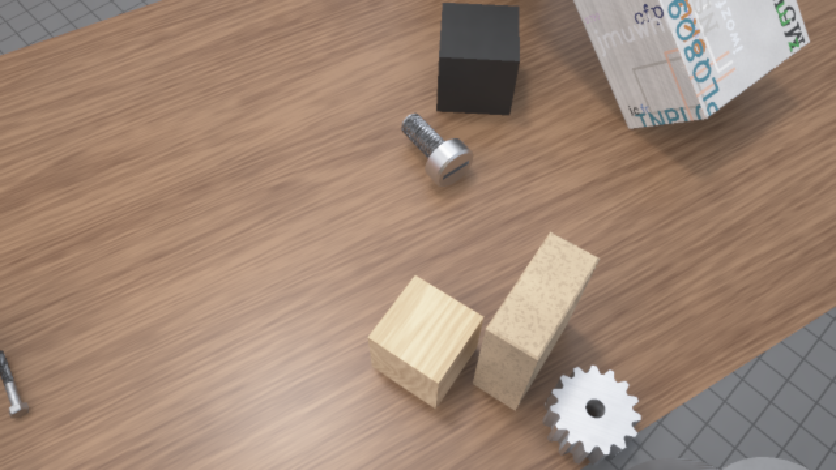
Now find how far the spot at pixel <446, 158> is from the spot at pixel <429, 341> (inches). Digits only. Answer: 3.7
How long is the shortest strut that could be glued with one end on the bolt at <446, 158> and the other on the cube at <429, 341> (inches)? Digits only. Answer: 2.4
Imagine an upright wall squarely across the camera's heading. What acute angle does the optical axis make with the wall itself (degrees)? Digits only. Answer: 31
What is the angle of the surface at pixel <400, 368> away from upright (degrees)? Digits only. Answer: 0
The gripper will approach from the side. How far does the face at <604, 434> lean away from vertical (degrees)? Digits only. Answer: 90
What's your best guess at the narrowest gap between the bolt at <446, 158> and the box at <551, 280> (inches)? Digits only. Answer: 2.6
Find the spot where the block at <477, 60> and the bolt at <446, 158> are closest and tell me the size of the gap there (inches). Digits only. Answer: 0.6
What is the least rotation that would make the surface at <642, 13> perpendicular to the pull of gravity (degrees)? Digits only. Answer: 90
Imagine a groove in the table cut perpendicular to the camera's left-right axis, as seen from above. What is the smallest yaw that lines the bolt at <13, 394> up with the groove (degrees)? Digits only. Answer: 34
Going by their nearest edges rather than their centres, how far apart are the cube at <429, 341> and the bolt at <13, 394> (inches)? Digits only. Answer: 5.3
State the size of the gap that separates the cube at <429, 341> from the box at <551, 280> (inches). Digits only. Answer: 0.3
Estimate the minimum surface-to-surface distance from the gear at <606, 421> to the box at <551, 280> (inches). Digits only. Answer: 0.3
